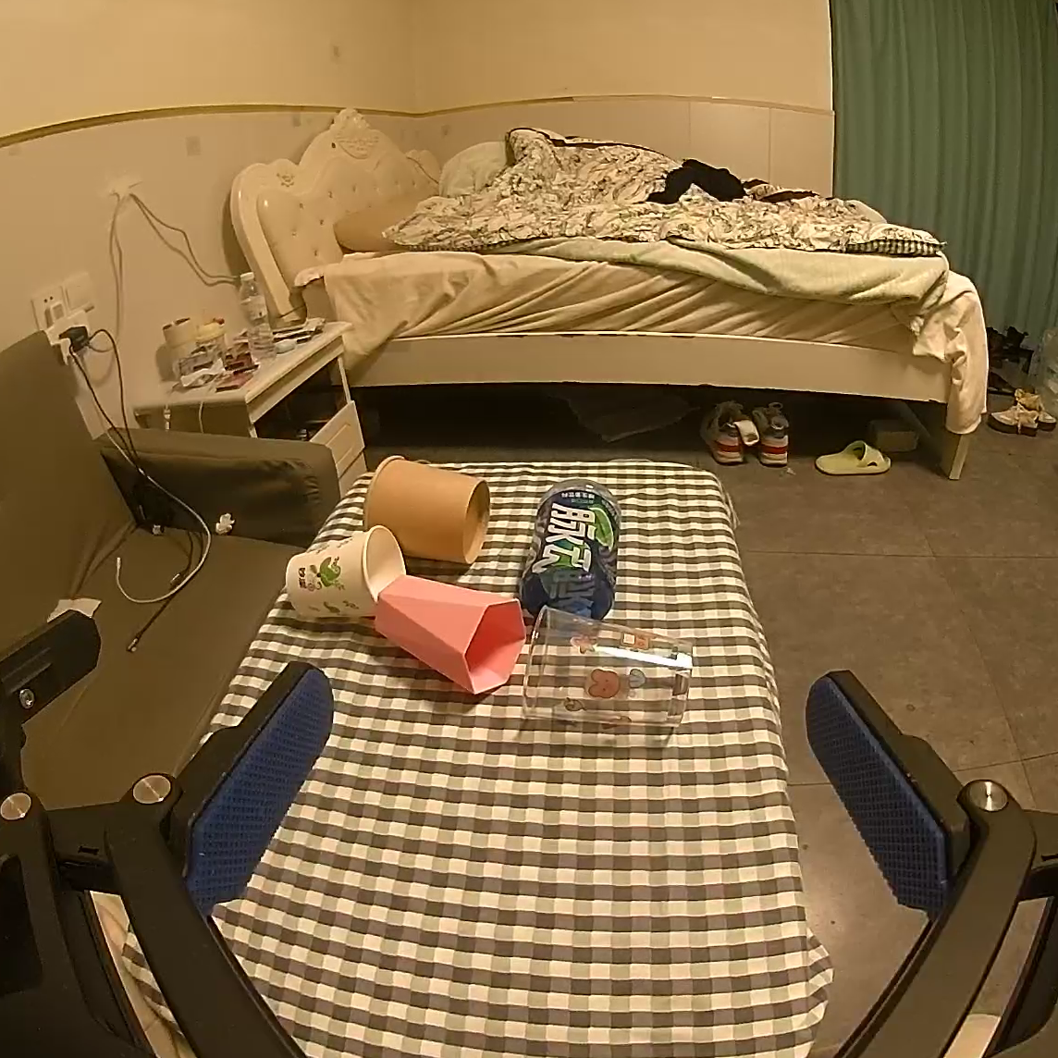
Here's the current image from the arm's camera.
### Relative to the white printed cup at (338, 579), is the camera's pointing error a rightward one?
yes

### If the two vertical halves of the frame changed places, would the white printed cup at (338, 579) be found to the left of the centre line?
no

